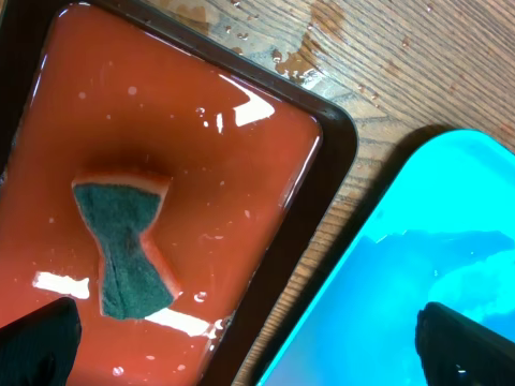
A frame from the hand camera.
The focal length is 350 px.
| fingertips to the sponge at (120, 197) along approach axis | 101 mm. |
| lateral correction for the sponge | Left. |
